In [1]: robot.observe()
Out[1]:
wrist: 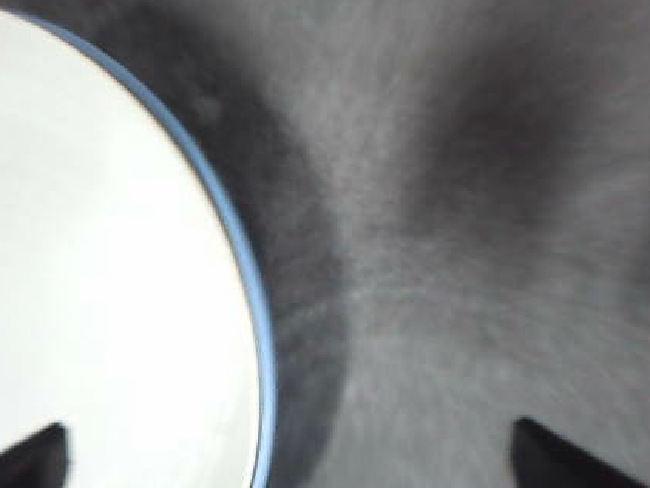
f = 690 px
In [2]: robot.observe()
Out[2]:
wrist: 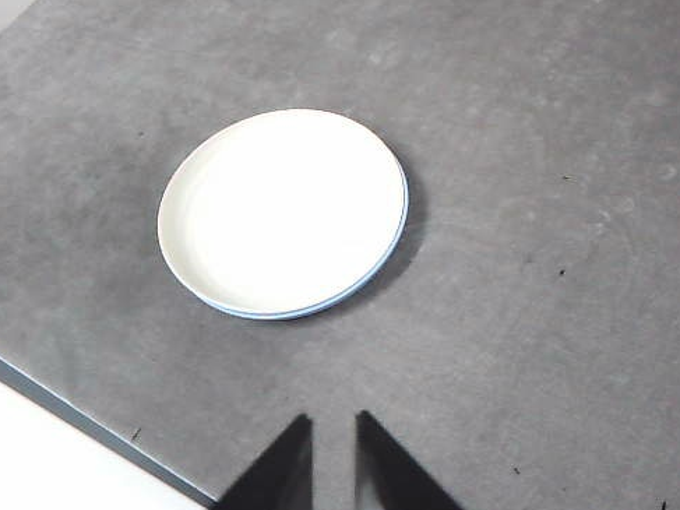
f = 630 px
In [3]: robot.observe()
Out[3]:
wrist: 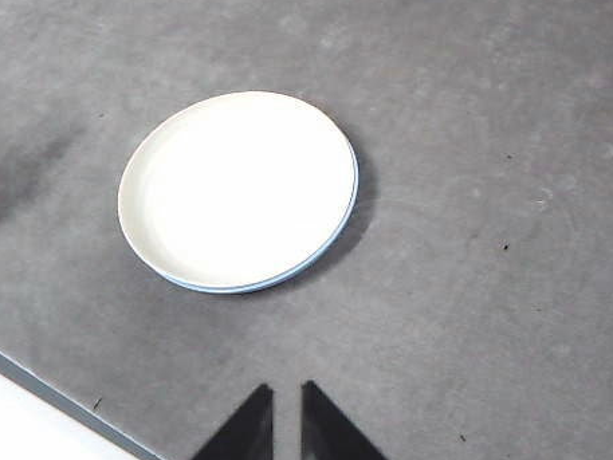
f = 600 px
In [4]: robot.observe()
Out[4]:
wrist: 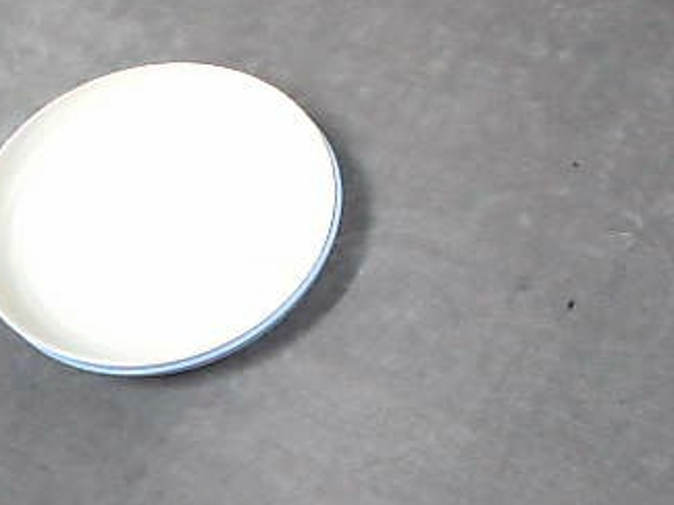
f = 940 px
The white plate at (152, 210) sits 53.0 centimetres from the camera.
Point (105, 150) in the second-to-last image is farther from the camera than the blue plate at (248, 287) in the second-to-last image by 15.1 centimetres.
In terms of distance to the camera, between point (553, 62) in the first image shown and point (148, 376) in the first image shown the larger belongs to point (148, 376) in the first image shown.
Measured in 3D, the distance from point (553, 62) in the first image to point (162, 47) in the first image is 10.5 centimetres.
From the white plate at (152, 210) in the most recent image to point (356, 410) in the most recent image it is 17.3 centimetres.
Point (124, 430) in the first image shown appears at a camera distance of 20.4 centimetres.
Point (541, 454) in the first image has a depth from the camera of 11.0 centimetres.
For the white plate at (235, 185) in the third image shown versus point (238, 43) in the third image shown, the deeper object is point (238, 43) in the third image shown.
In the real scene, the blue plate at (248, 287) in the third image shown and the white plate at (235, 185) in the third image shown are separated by 11.5 centimetres, point to point.
